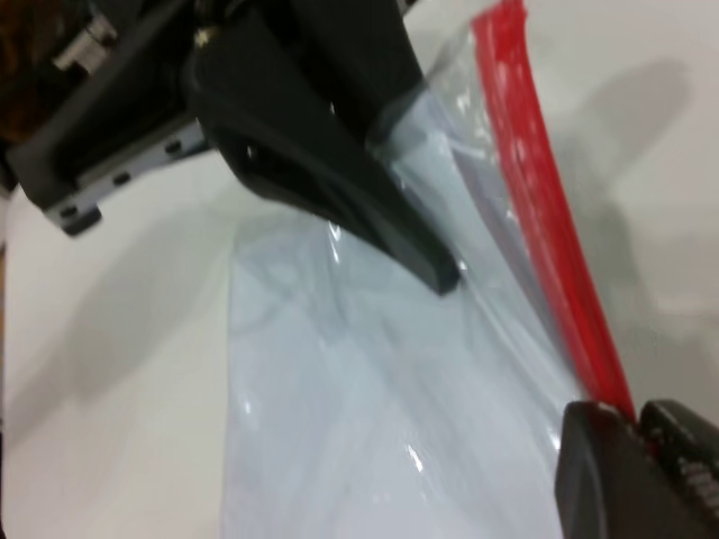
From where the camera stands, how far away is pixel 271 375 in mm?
308

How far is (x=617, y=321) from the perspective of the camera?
0.718 feet

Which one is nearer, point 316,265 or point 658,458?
point 658,458

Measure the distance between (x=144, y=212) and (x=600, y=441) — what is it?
38.2 centimetres

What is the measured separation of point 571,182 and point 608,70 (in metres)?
0.048

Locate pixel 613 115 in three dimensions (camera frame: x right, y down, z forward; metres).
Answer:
(0.094, -0.058, 0.250)

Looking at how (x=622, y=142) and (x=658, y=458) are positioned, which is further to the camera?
(x=622, y=142)

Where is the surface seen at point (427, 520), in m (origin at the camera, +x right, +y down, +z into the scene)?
(0.025, 0.083, 0.232)

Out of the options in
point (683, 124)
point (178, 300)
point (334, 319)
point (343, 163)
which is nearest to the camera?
point (343, 163)

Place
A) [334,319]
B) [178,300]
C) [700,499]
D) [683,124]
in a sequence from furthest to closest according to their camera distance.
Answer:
[178,300] → [334,319] → [683,124] → [700,499]

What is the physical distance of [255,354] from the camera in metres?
0.319

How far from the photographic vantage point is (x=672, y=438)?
0.108 metres

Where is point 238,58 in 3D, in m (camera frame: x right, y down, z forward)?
(-0.028, -0.052, 0.166)

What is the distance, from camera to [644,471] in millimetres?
96

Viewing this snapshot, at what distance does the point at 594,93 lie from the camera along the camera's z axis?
259 millimetres

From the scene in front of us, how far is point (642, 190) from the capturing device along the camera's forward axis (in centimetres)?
23.1

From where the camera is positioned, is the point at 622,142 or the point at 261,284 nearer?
the point at 622,142

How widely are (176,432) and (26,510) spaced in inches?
4.90

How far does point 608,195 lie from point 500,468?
0.100 m

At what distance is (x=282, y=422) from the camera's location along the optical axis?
0.292 meters

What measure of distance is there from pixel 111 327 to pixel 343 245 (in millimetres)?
175

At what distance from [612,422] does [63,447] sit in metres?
0.351

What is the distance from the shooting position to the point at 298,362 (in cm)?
30.0
